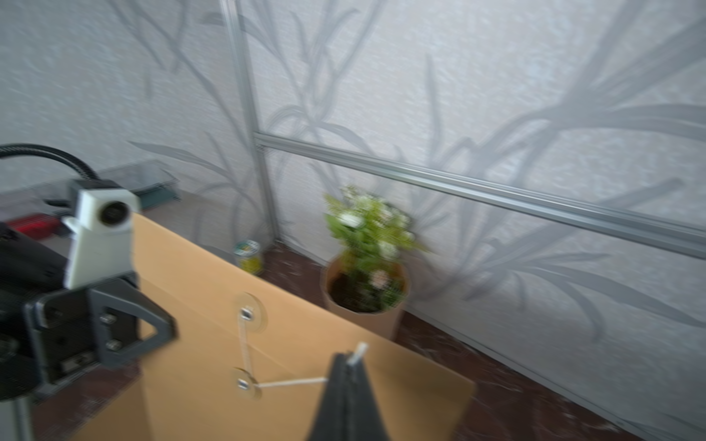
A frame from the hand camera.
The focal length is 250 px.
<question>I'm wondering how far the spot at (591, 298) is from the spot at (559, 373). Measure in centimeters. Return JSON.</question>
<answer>{"estimate_cm": 20.5}</answer>
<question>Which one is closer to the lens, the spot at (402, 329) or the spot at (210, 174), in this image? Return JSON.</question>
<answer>{"estimate": "spot at (402, 329)"}</answer>
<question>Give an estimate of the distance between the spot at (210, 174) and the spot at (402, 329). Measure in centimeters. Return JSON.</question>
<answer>{"estimate_cm": 71.8}</answer>
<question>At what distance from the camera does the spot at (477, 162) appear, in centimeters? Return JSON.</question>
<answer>{"estimate_cm": 48.9}</answer>
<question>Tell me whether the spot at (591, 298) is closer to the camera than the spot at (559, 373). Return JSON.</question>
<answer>{"estimate": true}</answer>
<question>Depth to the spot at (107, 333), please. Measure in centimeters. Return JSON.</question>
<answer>{"estimate_cm": 19.9}</answer>
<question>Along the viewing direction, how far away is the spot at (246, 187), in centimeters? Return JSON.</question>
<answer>{"estimate_cm": 89.4}</answer>
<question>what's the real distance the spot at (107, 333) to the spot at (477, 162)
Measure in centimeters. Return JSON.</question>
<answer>{"estimate_cm": 57.0}</answer>
